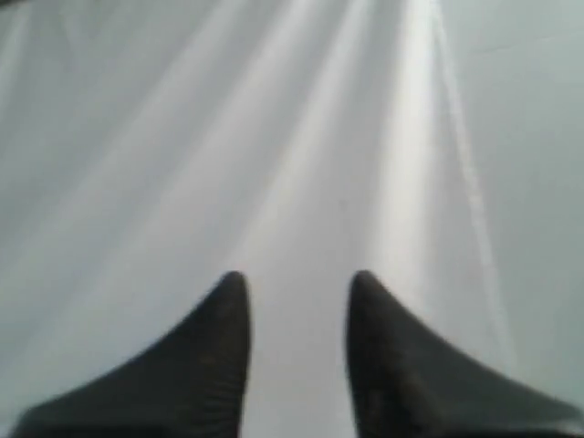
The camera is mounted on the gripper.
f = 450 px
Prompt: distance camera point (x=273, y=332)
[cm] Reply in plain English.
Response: About 59.4 cm.

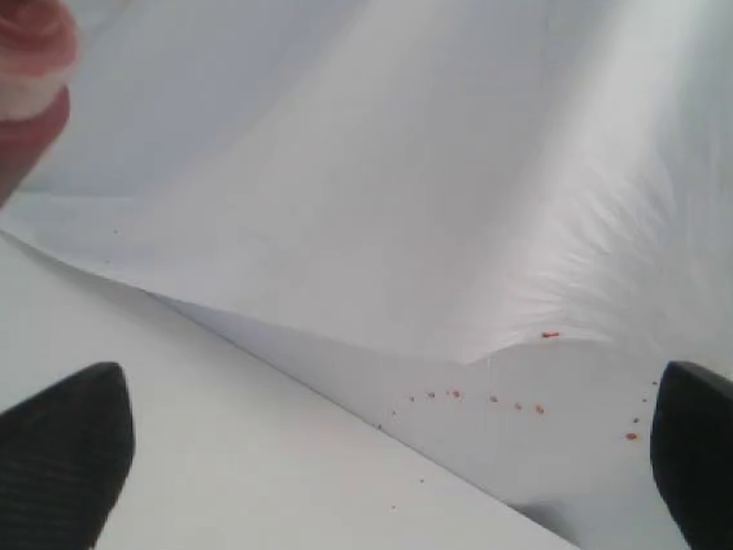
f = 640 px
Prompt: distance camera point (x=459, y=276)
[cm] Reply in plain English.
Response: About 52.6 cm.

